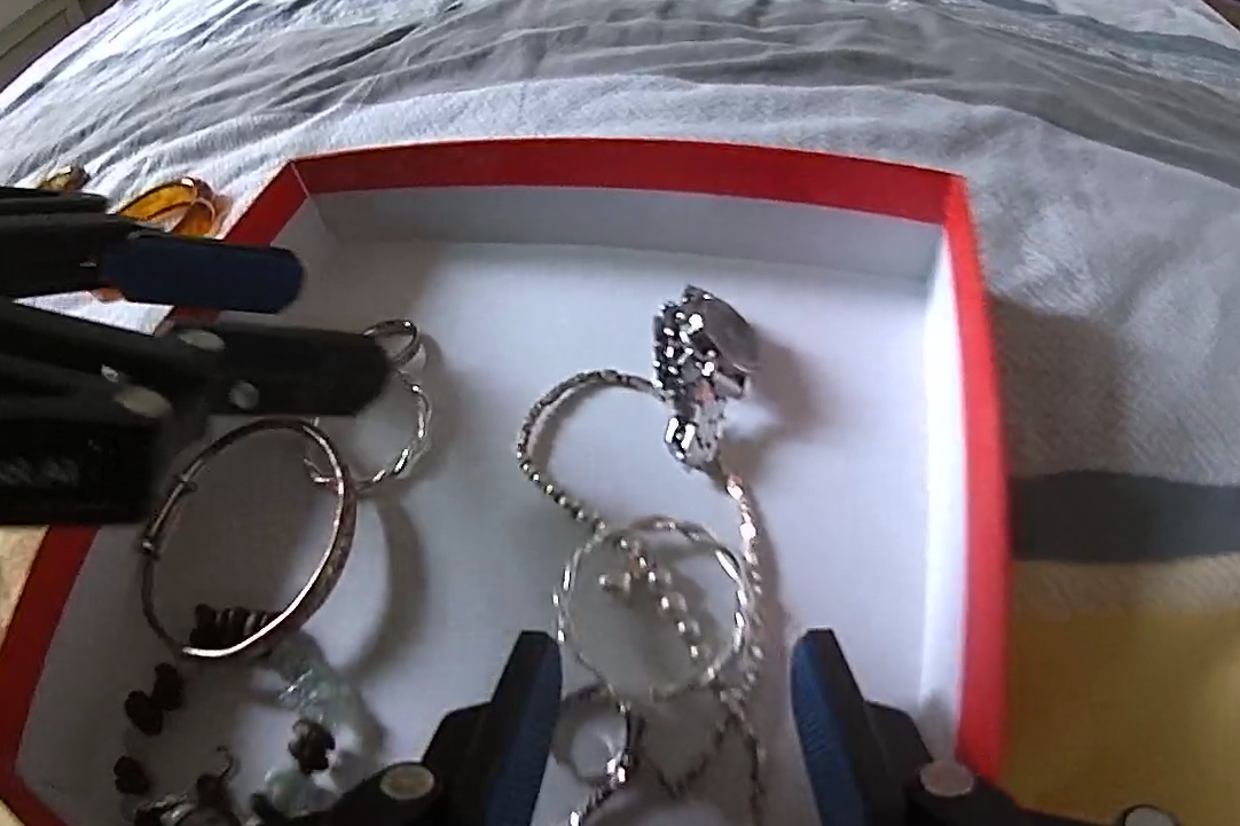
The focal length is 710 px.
the watch real width:
24 mm.
